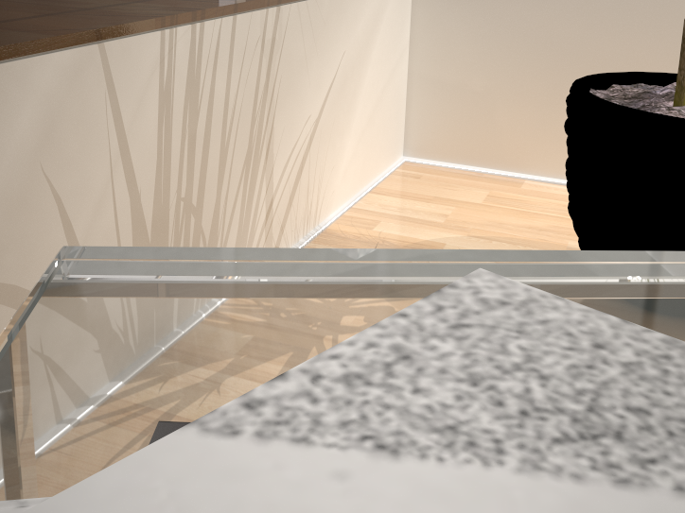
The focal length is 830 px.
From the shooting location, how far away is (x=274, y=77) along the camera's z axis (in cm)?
127

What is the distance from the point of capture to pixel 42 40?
80cm

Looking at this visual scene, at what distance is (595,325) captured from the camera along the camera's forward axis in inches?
7.7

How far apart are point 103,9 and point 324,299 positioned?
2.40 feet

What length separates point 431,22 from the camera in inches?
72.4

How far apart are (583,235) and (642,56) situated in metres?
0.65

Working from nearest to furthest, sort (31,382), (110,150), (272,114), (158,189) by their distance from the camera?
(31,382)
(110,150)
(158,189)
(272,114)

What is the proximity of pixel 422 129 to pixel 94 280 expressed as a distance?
1.58m

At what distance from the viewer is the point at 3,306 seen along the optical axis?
0.83 meters

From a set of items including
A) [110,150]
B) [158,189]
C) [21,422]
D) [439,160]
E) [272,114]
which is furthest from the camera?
[439,160]

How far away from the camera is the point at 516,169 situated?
189 centimetres

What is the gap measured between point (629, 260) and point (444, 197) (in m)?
1.29

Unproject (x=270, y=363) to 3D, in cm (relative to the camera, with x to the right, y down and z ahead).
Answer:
(-3, 4, 36)

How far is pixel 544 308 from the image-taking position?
20 cm

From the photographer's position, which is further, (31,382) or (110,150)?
(110,150)

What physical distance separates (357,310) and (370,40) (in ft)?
4.30

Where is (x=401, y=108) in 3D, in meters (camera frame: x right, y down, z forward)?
(0.14, -0.35, 1.91)

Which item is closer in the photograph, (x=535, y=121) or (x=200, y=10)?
(x=200, y=10)

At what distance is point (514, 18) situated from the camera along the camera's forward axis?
1.77m

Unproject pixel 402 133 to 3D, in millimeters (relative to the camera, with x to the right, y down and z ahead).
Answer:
(143, -291, 1953)

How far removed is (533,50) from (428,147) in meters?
0.34

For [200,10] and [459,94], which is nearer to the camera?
[200,10]

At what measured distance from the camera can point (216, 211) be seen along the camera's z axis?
119cm
